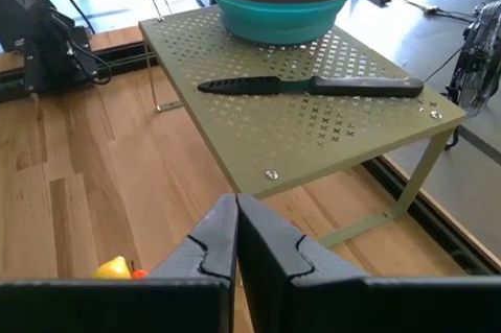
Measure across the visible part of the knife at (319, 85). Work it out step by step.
True span ≈ 21.5 cm
Edge pixels: (199, 84), (423, 87)
Span in pixels = √((423 − 199)² + (87 − 84)²) = 224 px
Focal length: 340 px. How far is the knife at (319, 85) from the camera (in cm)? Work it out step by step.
Depth = focal length × true span / span in pixels = 340 × 21.5 / 224 = 32.6 cm
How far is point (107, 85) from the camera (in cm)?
62.0
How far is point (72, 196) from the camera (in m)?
0.441
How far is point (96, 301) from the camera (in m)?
0.033
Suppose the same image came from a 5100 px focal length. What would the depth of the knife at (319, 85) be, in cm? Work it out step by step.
Depth = focal length × true span / span in pixels = 5100 × 21.5 / 224 = 489.5 cm
